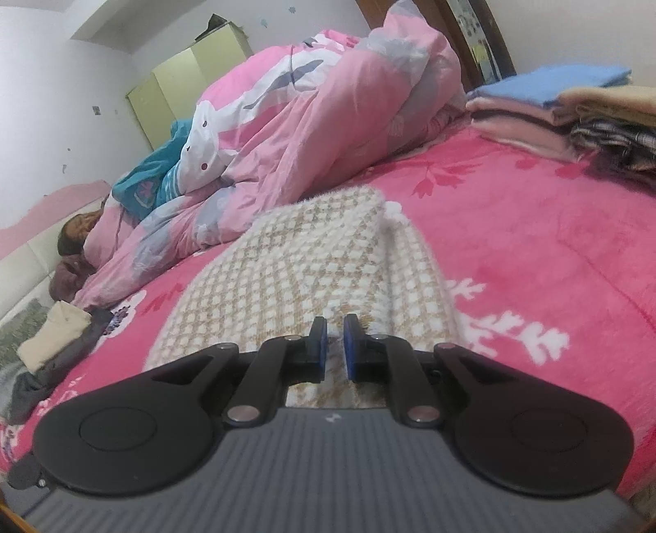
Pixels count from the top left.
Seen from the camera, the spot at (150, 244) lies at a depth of 77.2 cm.
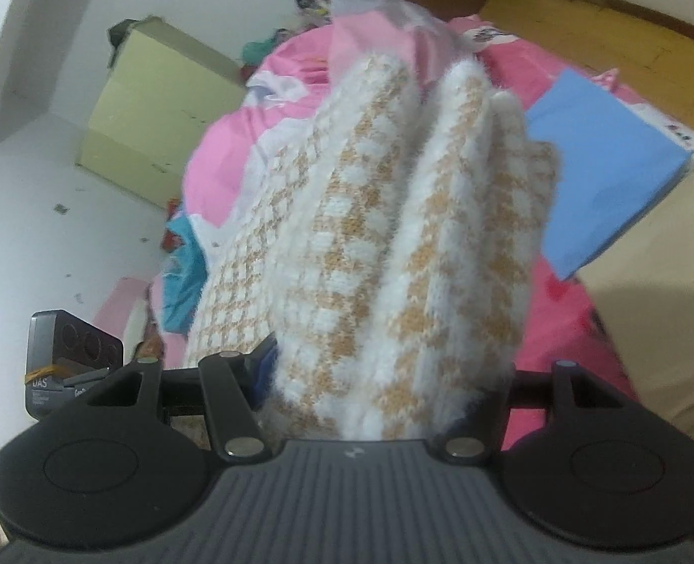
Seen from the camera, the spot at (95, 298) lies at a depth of 168.0 cm.
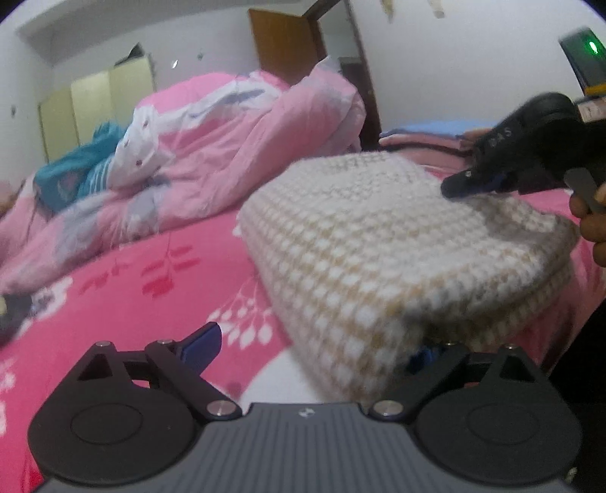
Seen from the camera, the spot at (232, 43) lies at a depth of 208.9 cm.
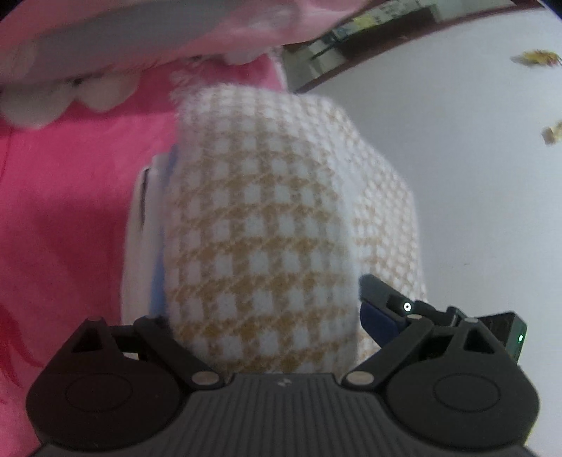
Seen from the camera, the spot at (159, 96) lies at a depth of 29.6 cm.
